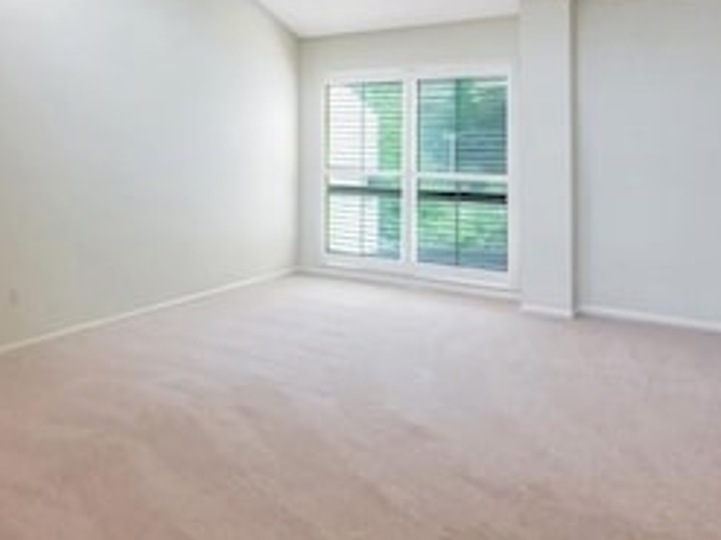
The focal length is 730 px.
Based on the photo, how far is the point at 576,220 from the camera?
242 inches

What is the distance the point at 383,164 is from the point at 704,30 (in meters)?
2.51

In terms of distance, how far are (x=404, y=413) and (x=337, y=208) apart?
3679mm

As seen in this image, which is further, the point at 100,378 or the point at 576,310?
the point at 576,310

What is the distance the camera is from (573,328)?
5754mm

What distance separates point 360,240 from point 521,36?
7.35 feet

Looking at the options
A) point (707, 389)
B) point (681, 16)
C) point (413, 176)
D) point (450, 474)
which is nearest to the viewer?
point (450, 474)

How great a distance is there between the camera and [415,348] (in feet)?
16.1

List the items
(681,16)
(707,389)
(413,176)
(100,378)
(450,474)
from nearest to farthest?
(450,474), (100,378), (707,389), (681,16), (413,176)

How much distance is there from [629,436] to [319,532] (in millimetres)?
1697

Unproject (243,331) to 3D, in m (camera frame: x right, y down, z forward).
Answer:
(-0.81, 0.40, 5.01)

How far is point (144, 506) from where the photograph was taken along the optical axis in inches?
102

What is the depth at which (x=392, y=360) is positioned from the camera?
4.62 meters

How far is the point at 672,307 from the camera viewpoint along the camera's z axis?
6.02 metres

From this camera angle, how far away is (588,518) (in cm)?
294

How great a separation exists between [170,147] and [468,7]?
266cm

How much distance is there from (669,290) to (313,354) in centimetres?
272

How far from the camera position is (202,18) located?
557cm

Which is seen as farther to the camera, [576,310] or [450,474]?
[576,310]

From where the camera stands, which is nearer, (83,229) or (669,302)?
(83,229)

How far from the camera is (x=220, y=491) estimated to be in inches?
110

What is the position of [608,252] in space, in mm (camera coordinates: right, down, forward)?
(1653, -189, 6123)

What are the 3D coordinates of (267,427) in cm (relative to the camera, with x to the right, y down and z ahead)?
(-45, 69, 342)
